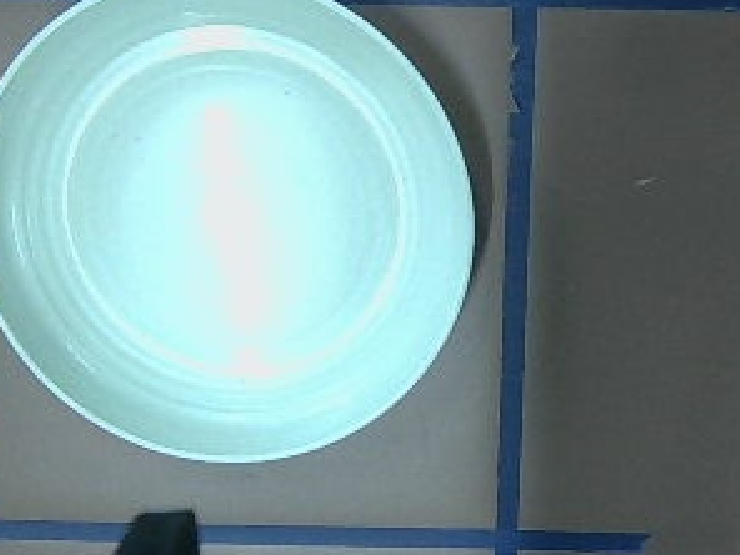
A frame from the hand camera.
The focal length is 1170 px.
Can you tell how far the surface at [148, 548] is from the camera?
13 cm.
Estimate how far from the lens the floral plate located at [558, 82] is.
I can't answer that: there isn't a floral plate in the photo.
